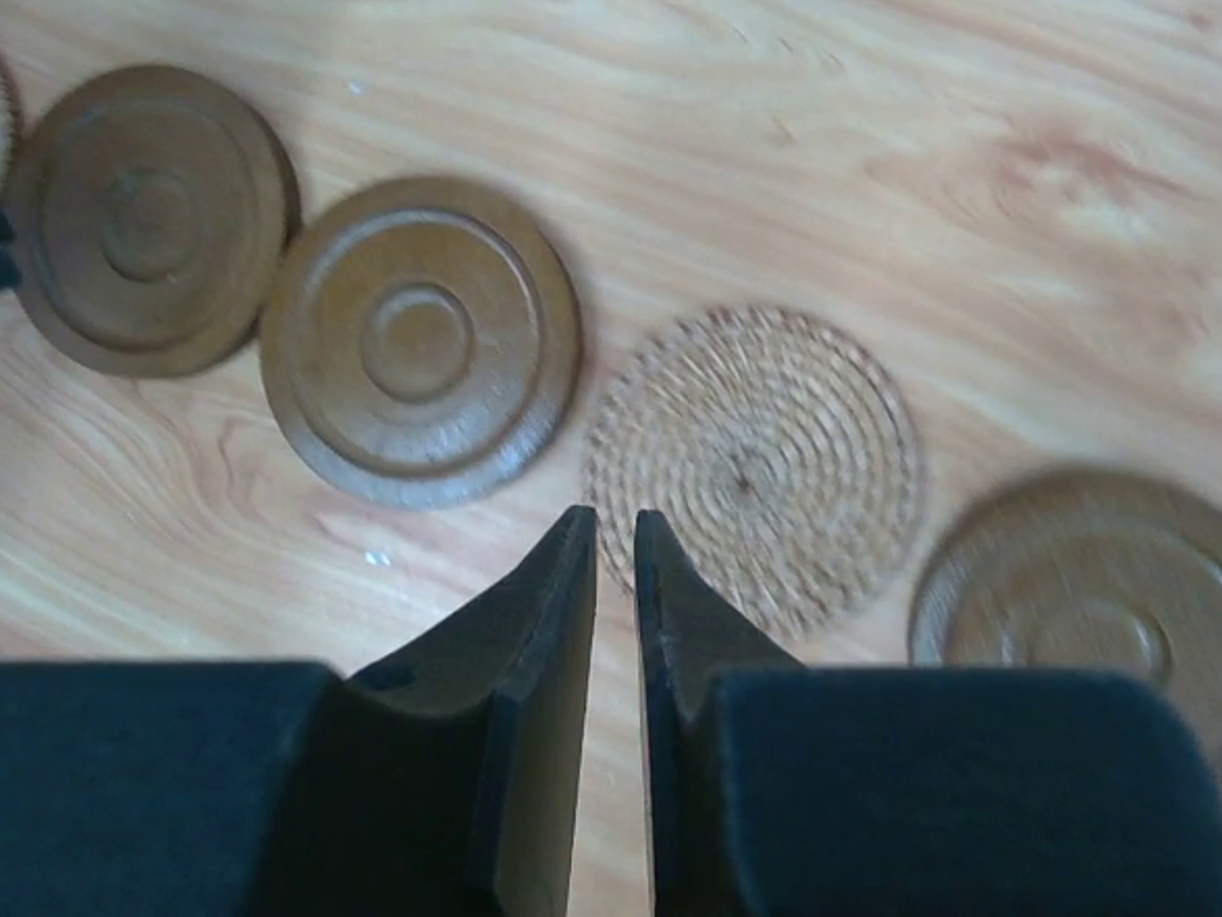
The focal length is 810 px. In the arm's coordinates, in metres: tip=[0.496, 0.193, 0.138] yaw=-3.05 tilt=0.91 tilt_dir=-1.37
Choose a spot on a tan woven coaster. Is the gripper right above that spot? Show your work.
Tan woven coaster: at (753, 427)
Where the gripper would land: (673, 497)
Error right in the image ≈ 0.025 m
Error up in the image ≈ 0.022 m
Image right, in the arm's axes = (cos(yaw), sin(yaw)) = (cos(-3.05), sin(-3.05)) = (-0.996, -0.091)
Image up, in the arm's axes = (-sin(yaw), cos(yaw)) = (0.091, -0.996)
Move = error right × image right + error up × image up = 0.025 × (-0.996, -0.091) + 0.022 × (0.091, -0.996) = (-0.023, -0.024) m
New position = tip + move = (0.496, 0.193) + (-0.023, -0.024) = (0.473, 0.169) m
Length of the move = √((-0.023)² + (-0.024)²) = 0.033 m
Lined up (within 0.02 m)? 0.033 ≥ 0.02, so no
